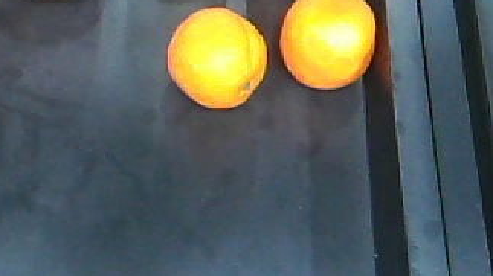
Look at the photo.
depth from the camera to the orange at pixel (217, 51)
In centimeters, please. 54.6 cm.
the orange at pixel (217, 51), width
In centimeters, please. 7.2 cm.
